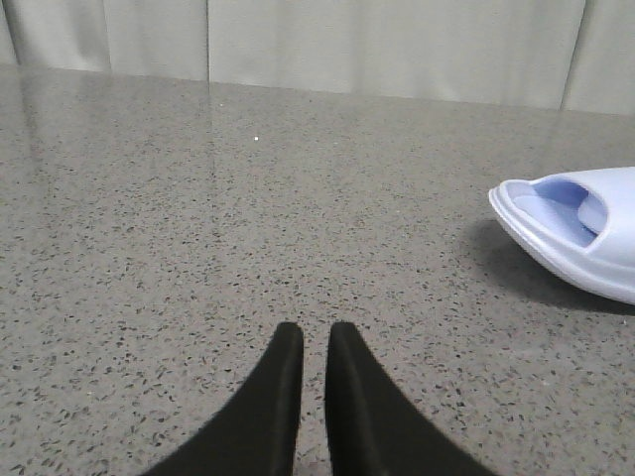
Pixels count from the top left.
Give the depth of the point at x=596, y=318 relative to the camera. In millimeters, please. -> 245 mm.
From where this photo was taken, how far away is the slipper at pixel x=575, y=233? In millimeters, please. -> 259 mm.
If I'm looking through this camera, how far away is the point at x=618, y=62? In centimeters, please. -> 57.1 cm.
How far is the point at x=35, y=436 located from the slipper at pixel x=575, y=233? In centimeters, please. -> 25.7 cm.
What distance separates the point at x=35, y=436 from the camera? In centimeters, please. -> 16.6 cm.
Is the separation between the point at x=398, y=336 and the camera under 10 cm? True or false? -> False.
